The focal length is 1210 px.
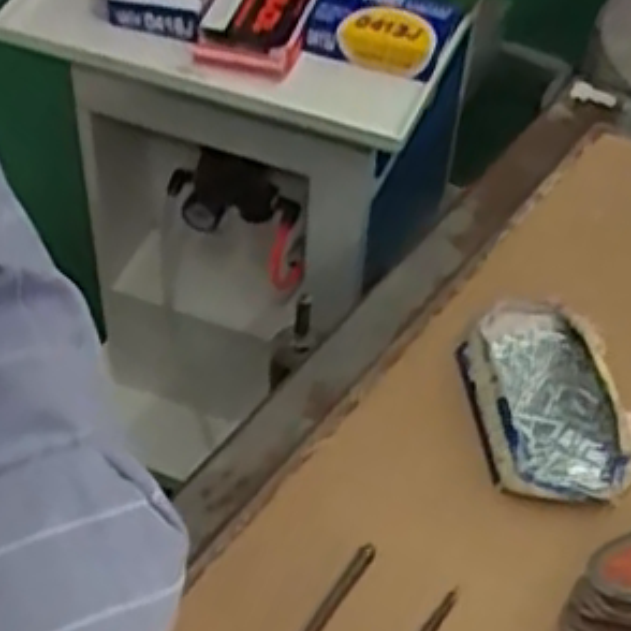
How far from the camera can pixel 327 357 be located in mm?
711

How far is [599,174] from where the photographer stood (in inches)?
32.08

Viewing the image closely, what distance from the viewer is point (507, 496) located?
644 mm

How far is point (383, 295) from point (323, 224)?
39.1 cm

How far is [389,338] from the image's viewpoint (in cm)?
71.4

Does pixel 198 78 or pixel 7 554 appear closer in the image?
pixel 7 554

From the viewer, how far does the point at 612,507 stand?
0.624 metres

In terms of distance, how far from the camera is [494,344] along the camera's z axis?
689mm

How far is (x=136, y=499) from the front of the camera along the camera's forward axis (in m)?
0.340

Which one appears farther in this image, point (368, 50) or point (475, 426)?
point (368, 50)

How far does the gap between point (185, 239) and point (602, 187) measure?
630 millimetres

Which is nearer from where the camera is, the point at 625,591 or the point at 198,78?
the point at 625,591

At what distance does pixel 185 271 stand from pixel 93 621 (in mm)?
1057

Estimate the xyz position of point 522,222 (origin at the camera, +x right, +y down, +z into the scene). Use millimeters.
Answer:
(134, -60, 798)

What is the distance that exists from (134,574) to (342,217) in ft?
2.618

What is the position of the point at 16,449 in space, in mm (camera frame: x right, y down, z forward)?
(-83, 37, 332)

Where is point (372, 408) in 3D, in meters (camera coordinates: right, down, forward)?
(0.033, 0.054, 0.692)

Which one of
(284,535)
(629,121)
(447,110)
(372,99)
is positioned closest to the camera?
(284,535)

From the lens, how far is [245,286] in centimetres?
132.7

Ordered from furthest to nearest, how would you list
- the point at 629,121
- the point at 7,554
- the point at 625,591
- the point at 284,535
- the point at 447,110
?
the point at 447,110, the point at 629,121, the point at 284,535, the point at 625,591, the point at 7,554

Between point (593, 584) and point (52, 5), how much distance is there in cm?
78.7

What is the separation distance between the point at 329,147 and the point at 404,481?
0.456m

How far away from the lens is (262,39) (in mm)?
1027
